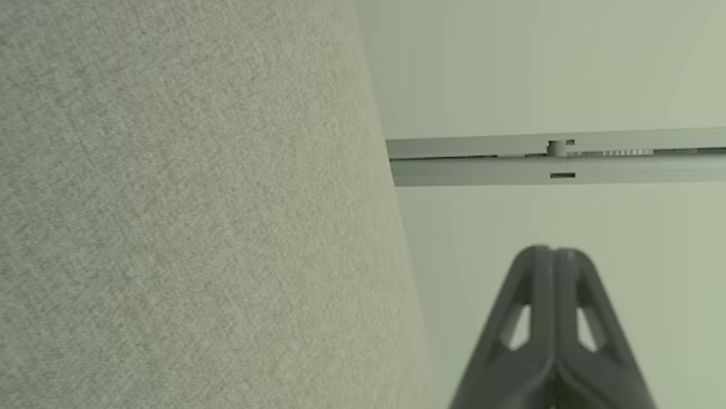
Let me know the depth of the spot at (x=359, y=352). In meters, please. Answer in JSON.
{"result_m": 0.412}
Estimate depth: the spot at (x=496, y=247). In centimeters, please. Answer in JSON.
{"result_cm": 94.2}
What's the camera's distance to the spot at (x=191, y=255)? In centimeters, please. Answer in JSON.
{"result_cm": 26.0}
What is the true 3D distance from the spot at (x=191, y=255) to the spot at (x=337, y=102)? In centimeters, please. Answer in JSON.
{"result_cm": 16.4}
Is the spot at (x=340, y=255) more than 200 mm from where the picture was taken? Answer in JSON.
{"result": true}
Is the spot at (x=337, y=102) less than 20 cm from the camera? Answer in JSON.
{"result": false}
